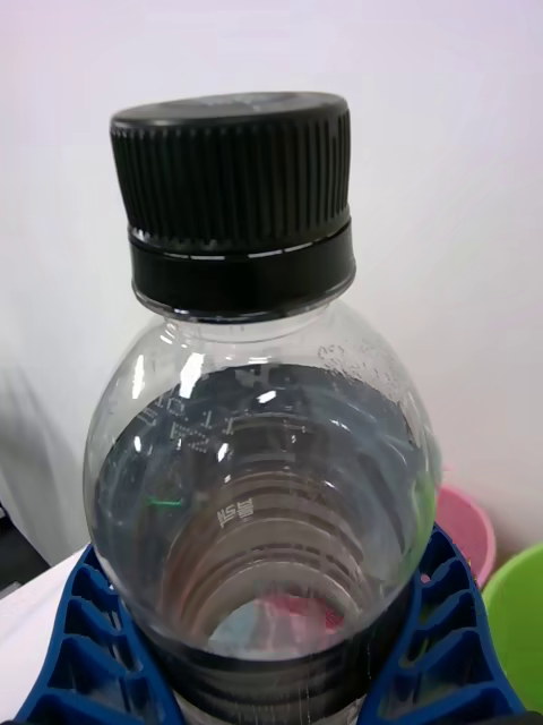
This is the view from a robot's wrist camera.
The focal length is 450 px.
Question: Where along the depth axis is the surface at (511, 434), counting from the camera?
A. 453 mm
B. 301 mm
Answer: B. 301 mm

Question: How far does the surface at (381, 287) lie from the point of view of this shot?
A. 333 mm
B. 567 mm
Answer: A. 333 mm

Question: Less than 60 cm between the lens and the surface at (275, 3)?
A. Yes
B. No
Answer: A. Yes

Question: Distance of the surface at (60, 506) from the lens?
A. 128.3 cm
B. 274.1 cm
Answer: A. 128.3 cm

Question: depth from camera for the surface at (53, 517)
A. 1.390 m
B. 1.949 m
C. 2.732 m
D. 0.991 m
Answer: A. 1.390 m

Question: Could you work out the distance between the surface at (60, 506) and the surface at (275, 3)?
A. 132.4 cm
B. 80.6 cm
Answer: A. 132.4 cm

